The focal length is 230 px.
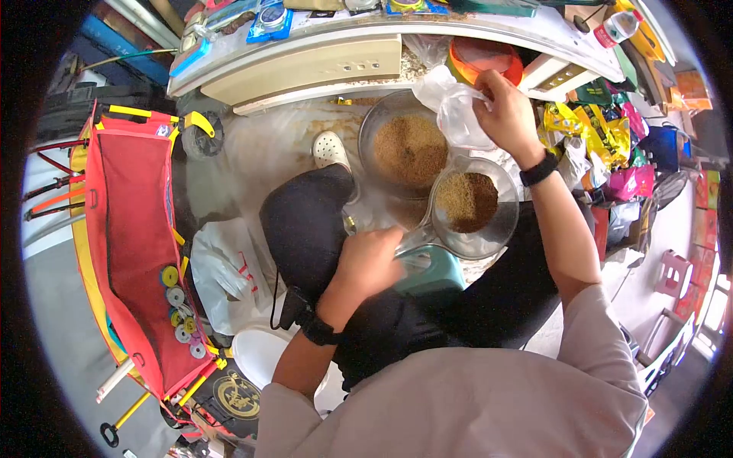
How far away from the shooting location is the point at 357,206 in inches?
31.53

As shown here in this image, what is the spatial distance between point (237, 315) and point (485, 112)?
3.068ft

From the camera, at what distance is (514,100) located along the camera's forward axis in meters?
0.229

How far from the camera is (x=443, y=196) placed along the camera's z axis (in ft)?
1.415

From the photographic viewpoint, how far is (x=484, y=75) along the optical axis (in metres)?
0.238

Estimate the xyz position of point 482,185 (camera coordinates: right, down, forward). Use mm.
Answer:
(192, -72, 402)

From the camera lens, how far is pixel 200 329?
2.066 feet

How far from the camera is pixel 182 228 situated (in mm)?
836

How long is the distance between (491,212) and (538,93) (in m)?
0.622

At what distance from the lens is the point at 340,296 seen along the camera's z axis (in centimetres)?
31.0

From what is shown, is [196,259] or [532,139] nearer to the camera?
[532,139]

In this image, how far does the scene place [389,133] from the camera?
29.27 inches

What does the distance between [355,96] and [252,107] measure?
37.2 centimetres

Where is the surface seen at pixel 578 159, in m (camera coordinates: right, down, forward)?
(0.738, -0.242, 0.609)

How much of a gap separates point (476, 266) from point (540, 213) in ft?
1.964

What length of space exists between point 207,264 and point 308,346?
629 mm

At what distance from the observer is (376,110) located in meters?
0.646

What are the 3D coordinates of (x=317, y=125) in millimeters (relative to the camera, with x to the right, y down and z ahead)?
(-220, -352, 762)

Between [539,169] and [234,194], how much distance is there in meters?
0.980
